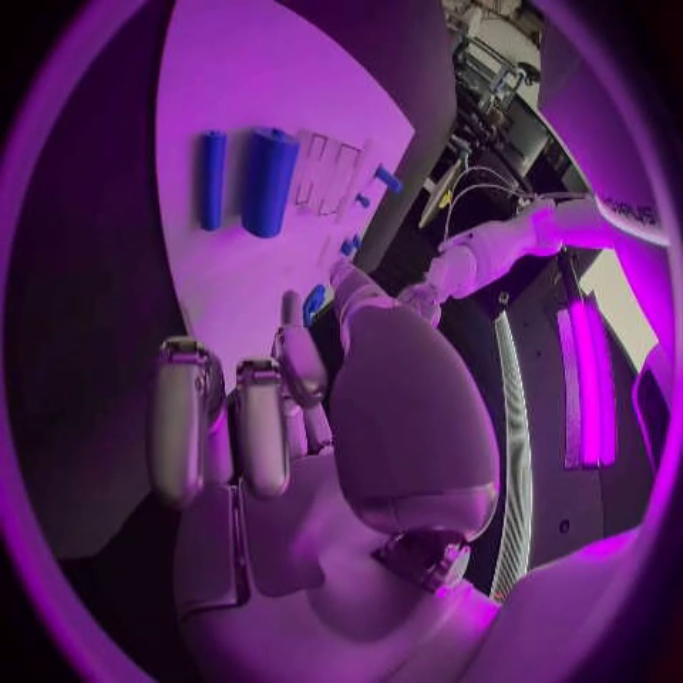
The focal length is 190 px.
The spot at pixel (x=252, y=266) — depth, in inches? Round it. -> 7 inches
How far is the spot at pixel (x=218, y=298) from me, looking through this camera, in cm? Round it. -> 17 centimetres
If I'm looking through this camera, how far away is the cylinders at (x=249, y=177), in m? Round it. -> 0.10 metres
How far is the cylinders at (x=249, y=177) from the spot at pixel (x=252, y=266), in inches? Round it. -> 3 inches
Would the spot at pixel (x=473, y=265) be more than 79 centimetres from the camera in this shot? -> no
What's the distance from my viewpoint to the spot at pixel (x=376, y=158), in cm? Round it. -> 23 centimetres
